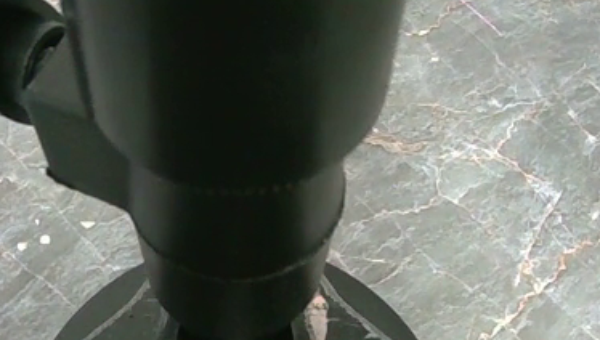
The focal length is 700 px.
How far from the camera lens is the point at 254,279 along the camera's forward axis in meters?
0.084

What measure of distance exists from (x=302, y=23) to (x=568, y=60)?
0.720 ft

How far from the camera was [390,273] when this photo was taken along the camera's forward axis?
215mm

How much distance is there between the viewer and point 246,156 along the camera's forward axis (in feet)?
0.213

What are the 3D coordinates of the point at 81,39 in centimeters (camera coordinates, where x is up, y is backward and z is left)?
(1.2, -6.3, 2.0)

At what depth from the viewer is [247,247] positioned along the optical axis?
3.08 inches

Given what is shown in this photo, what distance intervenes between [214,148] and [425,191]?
0.558 ft

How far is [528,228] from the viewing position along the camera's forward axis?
0.738 feet

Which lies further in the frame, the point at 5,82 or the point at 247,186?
the point at 5,82

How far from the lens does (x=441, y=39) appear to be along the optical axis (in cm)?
25.1

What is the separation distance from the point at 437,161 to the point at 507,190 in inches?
0.95

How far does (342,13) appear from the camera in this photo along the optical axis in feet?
0.187

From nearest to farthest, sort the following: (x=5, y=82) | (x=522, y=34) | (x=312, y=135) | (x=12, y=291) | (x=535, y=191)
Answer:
1. (x=312, y=135)
2. (x=5, y=82)
3. (x=12, y=291)
4. (x=535, y=191)
5. (x=522, y=34)

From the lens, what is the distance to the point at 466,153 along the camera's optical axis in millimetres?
234

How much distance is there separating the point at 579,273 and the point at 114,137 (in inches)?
7.42

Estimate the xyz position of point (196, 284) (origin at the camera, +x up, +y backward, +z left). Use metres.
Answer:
(-0.014, -0.084, 0.013)

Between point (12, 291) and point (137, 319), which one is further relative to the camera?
point (12, 291)

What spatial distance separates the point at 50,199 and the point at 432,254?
121 millimetres

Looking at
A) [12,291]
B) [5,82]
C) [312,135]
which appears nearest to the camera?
[312,135]

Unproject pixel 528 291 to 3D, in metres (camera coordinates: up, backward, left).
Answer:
(-0.037, -0.217, -0.069)

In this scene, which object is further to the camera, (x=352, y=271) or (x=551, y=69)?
(x=551, y=69)

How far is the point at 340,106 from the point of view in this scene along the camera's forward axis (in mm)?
65

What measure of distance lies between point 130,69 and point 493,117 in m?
0.197
